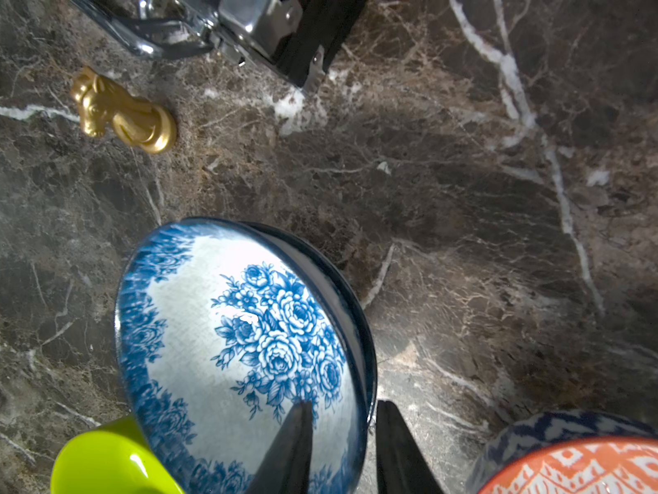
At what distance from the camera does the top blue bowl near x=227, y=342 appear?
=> Roughly 15.1 centimetres from the viewpoint.
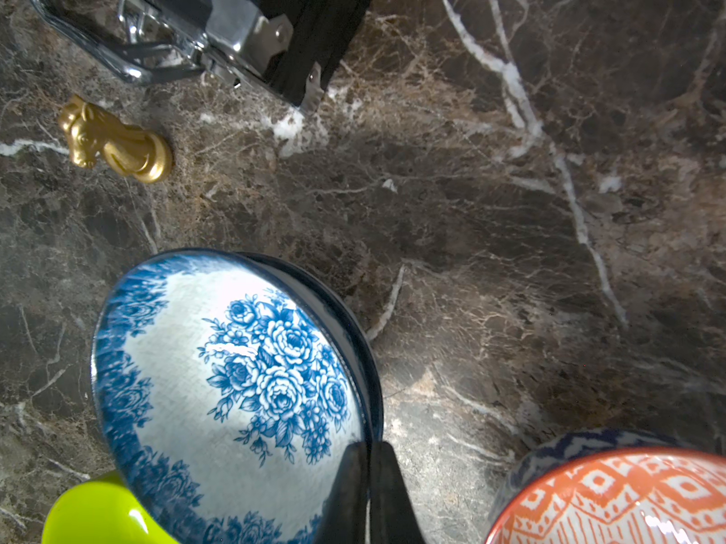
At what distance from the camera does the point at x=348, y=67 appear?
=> Roughly 16.3 centimetres from the viewpoint.
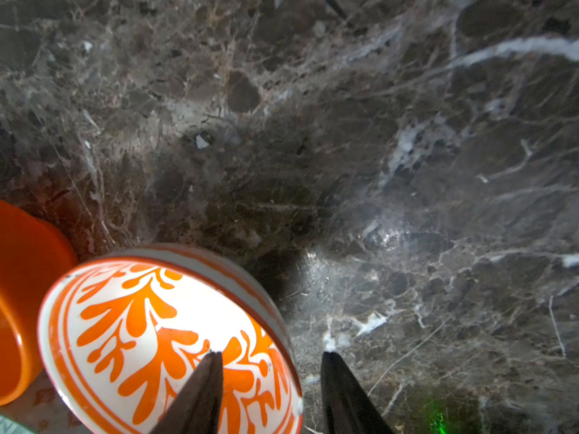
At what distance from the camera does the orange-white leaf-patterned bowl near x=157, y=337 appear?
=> Roughly 13.9 centimetres from the viewpoint.
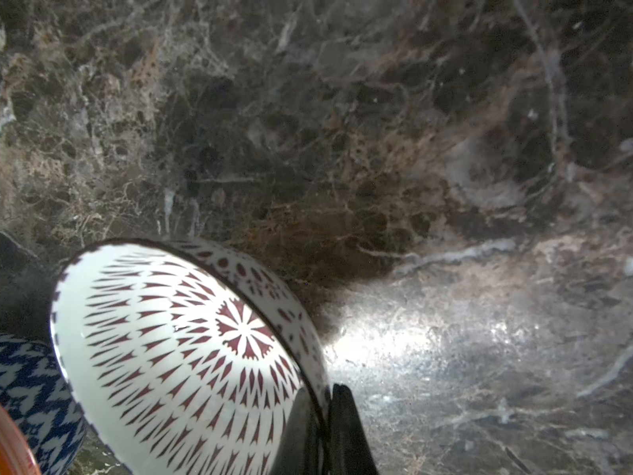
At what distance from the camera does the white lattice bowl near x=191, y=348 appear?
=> Roughly 13.9 centimetres from the viewpoint.
